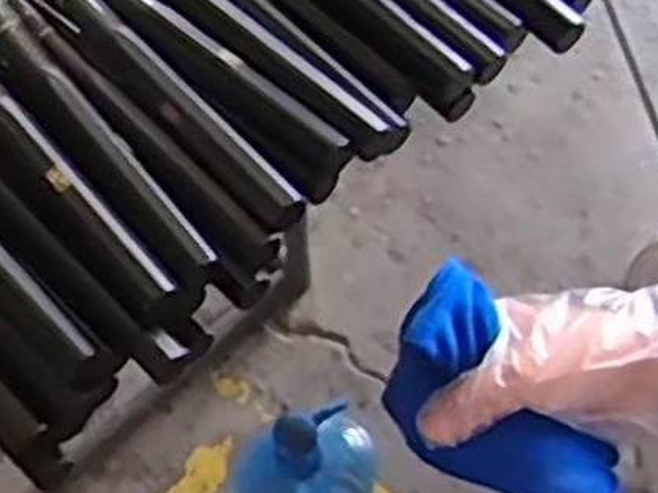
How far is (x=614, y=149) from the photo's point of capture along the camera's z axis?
108.0 cm

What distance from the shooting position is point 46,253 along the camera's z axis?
18.11 inches

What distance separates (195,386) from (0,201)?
549 millimetres

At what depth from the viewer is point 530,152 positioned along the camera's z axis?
1.08m

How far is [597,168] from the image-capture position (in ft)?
3.52

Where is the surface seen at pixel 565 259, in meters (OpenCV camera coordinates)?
(0.228, 0.014, 1.051)

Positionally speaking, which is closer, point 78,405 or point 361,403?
point 78,405

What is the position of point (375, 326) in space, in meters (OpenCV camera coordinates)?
(0.044, 0.076, 1.023)

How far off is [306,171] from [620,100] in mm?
686

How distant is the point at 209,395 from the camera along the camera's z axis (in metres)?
1.00

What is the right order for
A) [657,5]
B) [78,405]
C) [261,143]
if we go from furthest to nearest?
[657,5] > [261,143] > [78,405]

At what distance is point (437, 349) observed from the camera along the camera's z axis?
48.1 cm

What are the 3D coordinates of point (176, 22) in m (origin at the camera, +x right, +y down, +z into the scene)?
(-0.073, -0.107, 0.512)

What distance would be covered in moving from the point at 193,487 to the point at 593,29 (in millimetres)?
602

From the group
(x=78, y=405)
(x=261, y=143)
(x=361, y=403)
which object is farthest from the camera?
(x=361, y=403)

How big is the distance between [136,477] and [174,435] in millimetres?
53

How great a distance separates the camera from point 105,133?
0.47 m

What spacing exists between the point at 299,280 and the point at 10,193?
0.57m

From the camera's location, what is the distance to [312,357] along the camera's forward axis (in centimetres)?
101.8

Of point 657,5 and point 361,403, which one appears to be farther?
point 657,5

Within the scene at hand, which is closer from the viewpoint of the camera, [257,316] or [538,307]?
[538,307]

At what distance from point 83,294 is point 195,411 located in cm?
56.3

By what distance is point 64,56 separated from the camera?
0.50m
